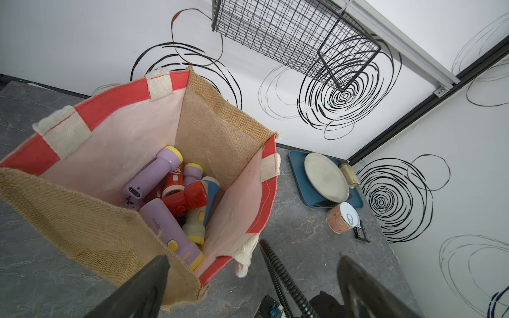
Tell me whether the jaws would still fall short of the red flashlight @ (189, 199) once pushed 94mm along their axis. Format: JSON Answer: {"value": true}
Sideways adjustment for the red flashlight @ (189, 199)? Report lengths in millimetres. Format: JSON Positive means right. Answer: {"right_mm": -113}
